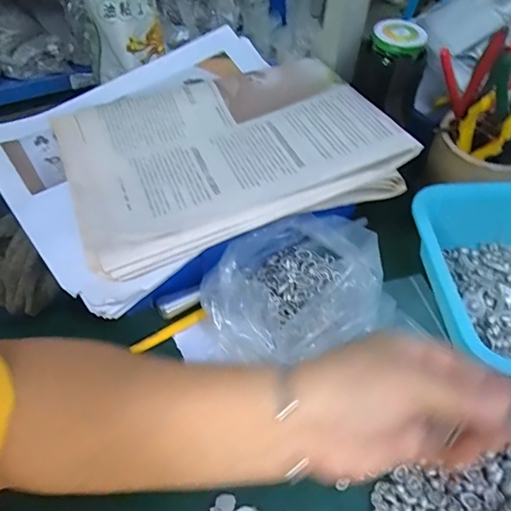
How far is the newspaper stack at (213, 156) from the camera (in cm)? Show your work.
Edge pixels: (82, 244), (421, 144)
Physical size ≈ 31.8 cm
Size in the image = √((421 − 82)² + (244 − 144)²) = 353 px
Focal length ≈ 450 px
Depth = focal length × physical size ÷ size in the image = 450 × 31.8 ÷ 353 = 40.5 cm
